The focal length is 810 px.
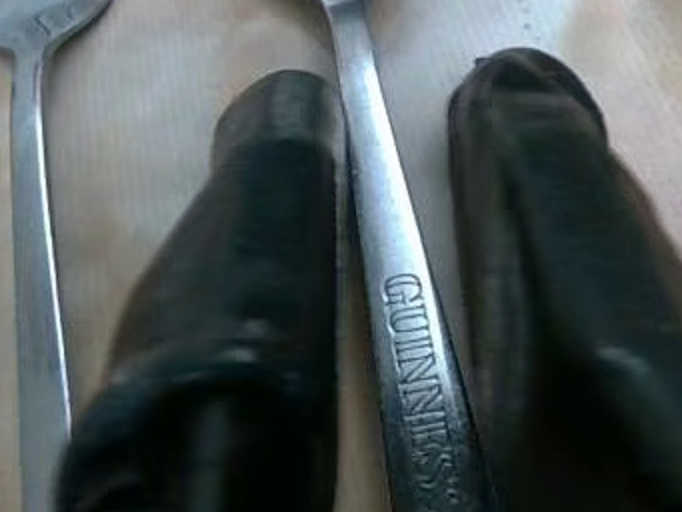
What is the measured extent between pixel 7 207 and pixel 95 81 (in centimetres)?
2.3

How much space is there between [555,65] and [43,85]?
0.07m

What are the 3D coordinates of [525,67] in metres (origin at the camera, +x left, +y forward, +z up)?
(-0.024, 0.106, 0.025)

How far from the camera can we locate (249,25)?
11.9cm

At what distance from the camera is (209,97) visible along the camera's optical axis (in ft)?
0.38

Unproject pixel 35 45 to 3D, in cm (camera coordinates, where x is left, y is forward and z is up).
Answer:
(4.7, 12.4, 3.3)

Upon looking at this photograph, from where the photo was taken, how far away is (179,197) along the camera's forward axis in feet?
0.35

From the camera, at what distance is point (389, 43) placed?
0.11 meters

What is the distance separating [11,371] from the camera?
0.10 m

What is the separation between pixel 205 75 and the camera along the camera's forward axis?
11.6 centimetres

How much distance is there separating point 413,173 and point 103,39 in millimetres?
53

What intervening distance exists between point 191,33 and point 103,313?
0.147ft

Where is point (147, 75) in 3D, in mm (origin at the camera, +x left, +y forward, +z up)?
(29, 118, 27)

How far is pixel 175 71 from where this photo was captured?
118 mm

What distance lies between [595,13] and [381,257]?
4.9 cm

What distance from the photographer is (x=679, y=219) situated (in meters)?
0.10

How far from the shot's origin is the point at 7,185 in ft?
0.37

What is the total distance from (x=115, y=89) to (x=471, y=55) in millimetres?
52
